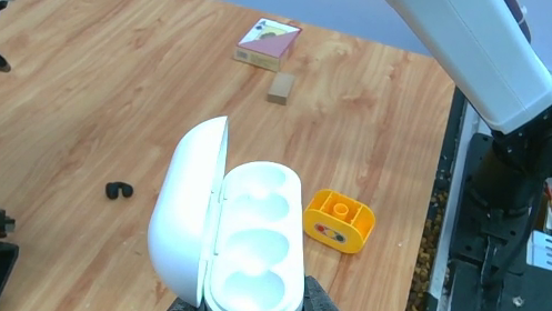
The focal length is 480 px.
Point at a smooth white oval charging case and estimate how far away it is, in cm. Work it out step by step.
Pixel: (223, 230)
Endpoints: (148, 240), (301, 236)
Size in the image = √((301 − 148)² + (240 − 236)²) = 153 px
Actual size ≈ 3.8 cm
Depth = focal length × actual size ÷ size in the image = 480 × 3.8 ÷ 153 = 11.9 cm
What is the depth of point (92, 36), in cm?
65.9
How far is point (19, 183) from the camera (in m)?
0.48
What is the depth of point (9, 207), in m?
0.46
